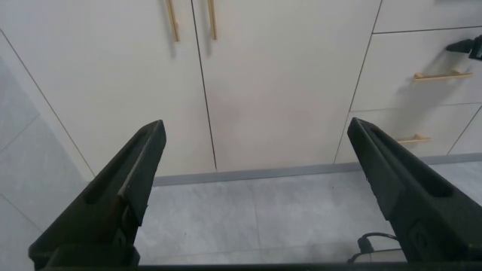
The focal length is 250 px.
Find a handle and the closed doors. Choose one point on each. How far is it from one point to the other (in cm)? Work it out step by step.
Handle: at (442, 76), depth ≈ 66.7 cm
Closed doors: at (285, 83), depth ≈ 64.2 cm
Gap across the image ≈ 44.0 cm
Depth gap = 66.7 - 64.2 = 2.5 cm
Straight-line distance = √(gap across the image² + depth gap²) = √(44.0² + 2.5²) = 44.1 cm
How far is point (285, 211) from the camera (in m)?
0.864
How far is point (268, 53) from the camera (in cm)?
58.5
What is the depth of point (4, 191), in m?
0.527
